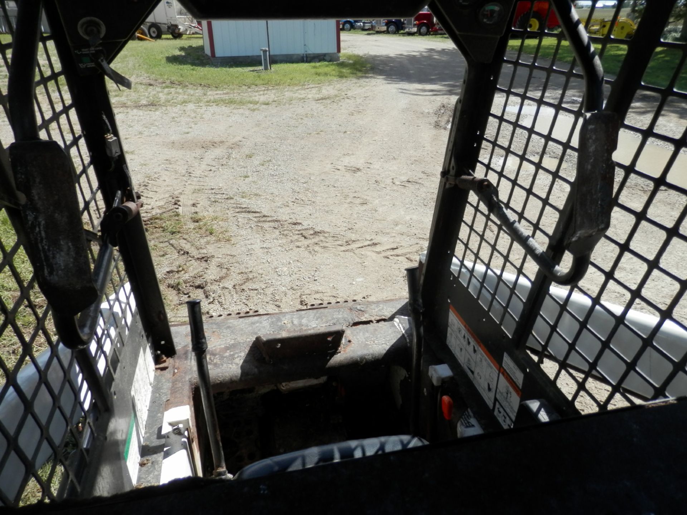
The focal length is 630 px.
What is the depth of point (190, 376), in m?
1.617
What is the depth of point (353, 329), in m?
1.808
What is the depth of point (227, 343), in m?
1.742
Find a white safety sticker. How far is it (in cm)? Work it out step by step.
Location: (139, 410)
Endpoints: (131, 481), (146, 345)
Apparent size = √((146 - 131)² + (481 - 345)²) = 137 px
Real size ≈ 31.6 cm
Depth = focal length · real size / apparent size = 630 · 31.6 / 137 = 145.3 cm
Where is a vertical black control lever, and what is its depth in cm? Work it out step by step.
Location: (205, 386)
Endpoints: (191, 300), (220, 476)
Apparent size = √((220 - 191)² + (476 - 300)²) = 178 px
Real size ≈ 41.3 cm
Depth = focal length · real size / apparent size = 630 · 41.3 / 178 = 146.2 cm
